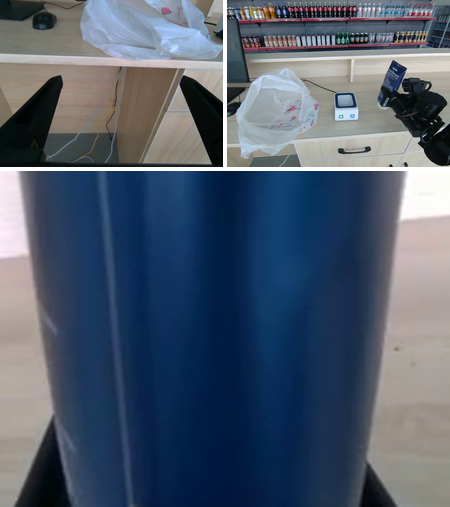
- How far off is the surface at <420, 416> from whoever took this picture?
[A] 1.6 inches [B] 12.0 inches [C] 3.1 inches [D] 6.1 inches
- B
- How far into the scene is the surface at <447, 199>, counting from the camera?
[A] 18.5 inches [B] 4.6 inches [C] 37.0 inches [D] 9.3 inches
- A
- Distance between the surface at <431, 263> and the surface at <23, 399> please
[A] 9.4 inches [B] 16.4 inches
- A
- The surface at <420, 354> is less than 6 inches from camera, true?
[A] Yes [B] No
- B
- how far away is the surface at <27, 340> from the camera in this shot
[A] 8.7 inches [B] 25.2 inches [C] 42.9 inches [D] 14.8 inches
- D
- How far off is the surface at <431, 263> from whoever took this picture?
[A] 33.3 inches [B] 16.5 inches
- B
